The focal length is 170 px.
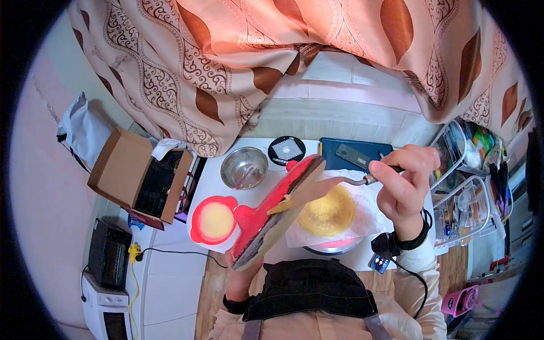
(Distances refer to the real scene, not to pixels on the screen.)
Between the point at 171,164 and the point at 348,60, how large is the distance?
0.898 meters

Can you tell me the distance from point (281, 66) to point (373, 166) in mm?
487

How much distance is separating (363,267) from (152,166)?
1114mm

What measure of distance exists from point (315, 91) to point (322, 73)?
10.5 cm

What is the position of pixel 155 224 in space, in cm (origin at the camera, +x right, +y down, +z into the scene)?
(-62.0, 27.8, 71.1)

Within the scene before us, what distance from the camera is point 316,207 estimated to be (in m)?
0.514

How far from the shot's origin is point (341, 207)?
19.84 inches

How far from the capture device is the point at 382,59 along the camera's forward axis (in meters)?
0.344

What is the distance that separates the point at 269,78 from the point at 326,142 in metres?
0.441

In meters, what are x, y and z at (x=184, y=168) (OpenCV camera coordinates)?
(-0.428, -0.014, 0.741)

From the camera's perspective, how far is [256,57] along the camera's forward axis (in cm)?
47.1

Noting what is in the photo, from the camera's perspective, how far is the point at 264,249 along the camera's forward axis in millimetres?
140

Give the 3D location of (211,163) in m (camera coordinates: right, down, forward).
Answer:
(-0.343, -0.038, 0.879)

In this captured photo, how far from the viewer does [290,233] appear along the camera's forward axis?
0.515m

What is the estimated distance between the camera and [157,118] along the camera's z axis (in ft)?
2.080

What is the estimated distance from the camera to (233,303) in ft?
0.968

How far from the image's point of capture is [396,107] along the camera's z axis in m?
0.568
